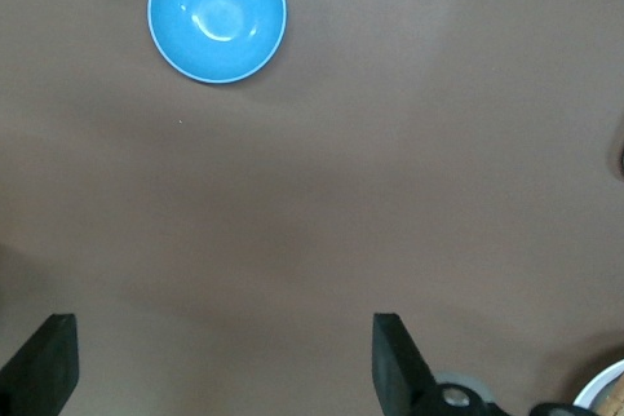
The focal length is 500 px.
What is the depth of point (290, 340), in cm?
60.2
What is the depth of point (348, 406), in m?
0.62
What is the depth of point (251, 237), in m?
0.58
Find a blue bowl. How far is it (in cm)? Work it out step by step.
Location: (218, 12)
Edge pixels: (147, 12), (287, 12)
Size in pixels = 287 - 147 = 140 px
True size ≈ 13.6 cm
Distance = focal length · true size / size in pixels = 500 · 13.6 / 140 = 48.6 cm
